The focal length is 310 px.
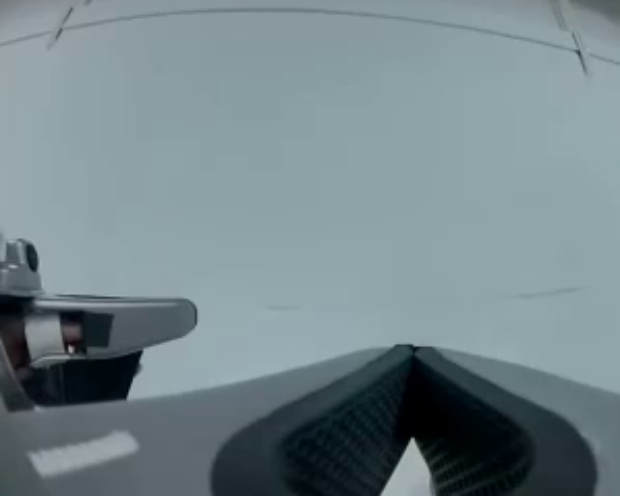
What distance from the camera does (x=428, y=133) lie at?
2.941ft

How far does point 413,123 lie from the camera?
2.976ft

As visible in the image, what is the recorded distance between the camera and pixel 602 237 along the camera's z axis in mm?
766

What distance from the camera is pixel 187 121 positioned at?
99.4 cm

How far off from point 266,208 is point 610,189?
1.209m

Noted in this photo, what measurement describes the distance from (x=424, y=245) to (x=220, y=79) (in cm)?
86.1

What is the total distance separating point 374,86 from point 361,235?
0.509m

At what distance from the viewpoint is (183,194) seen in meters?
0.958

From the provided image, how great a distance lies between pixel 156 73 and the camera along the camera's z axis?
3.413 ft

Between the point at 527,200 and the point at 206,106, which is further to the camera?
the point at 206,106

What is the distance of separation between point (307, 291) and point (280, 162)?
38.1 centimetres

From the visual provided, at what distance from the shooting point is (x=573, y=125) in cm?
83.2

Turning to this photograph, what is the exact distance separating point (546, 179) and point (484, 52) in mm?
562

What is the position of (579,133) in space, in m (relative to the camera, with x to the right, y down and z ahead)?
(0.985, -0.413, 0.825)

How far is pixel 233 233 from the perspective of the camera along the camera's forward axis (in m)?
0.923

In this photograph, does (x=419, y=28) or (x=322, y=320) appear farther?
(x=419, y=28)

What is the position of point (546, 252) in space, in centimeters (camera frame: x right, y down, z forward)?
(72.2, 3.6, 79.4)

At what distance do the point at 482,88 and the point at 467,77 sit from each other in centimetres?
6.7

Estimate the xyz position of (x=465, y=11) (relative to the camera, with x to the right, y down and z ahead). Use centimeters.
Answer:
(57.9, -97.4, 94.8)

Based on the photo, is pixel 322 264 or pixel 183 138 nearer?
pixel 322 264

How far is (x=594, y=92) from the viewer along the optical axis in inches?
32.91
